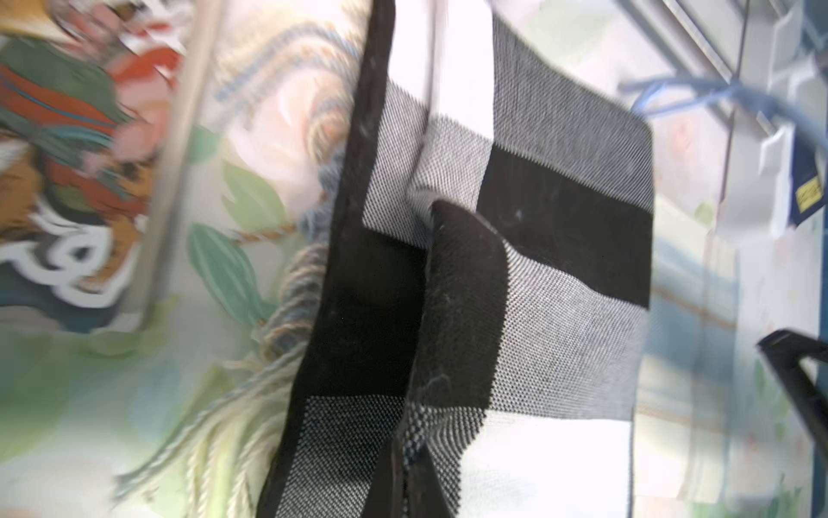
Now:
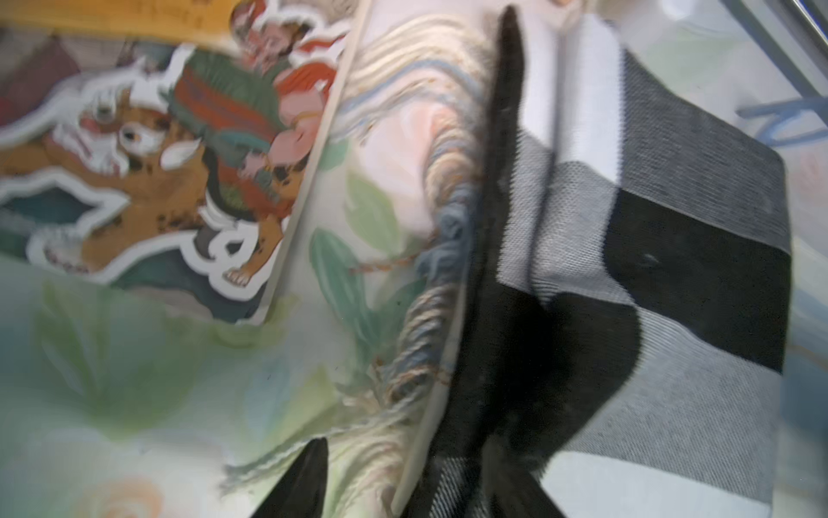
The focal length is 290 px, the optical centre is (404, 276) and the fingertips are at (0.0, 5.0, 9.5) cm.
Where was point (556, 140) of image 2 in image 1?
[430, 97]
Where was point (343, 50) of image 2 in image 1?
[192, 31]
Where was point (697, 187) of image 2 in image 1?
[569, 147]
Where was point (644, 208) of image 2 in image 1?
[519, 165]
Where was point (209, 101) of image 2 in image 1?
[28, 95]
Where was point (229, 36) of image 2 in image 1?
[46, 21]
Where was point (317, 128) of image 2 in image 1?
[167, 118]
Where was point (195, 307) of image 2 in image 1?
[42, 321]
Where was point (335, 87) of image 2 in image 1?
[189, 72]
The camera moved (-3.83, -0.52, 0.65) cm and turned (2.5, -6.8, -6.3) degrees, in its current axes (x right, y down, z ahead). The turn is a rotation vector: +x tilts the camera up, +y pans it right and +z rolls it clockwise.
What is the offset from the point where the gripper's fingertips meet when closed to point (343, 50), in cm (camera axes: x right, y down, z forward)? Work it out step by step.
Same point in image 1: (192, 31)
Lens distortion: small
Corrected for the turn = (192, 31) rotated by (-2.5, 6.8, 6.3) degrees = (271, 50)
Shift in x = 271 − 343 = -72 px
Pixels from centre = 271 − 404 = -133 px
Depth = (focal length × move right − pixels from centre × move ahead) / shift = (290 × (-3.83) − (-133) × 0.65) / (-72) = (-1110.7 − (-86.45)) / (-72) = -1024.25 / (-72) = 14.2 cm
Right of the camera ≈ -3.0 cm
Down from the camera ≈ -10.4 cm
Offset = (right, down, depth) − fingertips = (-3.0, -10.4, 14.2) − (0.0, 5.0, 9.5) = (-3.0, -15.4, 4.7) cm
Between the fingers? no
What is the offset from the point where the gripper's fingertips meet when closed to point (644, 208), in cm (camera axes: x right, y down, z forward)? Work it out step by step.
Same point in image 1: (519, 165)
Lens distortion: small
Corrected for the turn = (519, 165) rotated by (-2.5, 6.8, 6.3) degrees = (570, 189)
Shift in x = 570 − 644 = -74 px
Pixels from centre = 570 − 404 = 166 px
Depth = (focal length × move right − pixels from centre × move ahead) / shift = (290 × (-3.83) − 166 × 0.65) / (-74) = (-1110.7 − 107.9) / (-74) = -1218.6 / (-74) = 16.5 cm
Right of the camera ≈ 13.7 cm
Down from the camera ≈ -3.7 cm
Offset = (right, down, depth) − fingertips = (13.7, -3.7, 16.5) − (0.0, 5.0, 9.5) = (13.7, -8.7, 7.0) cm
Between the fingers? no
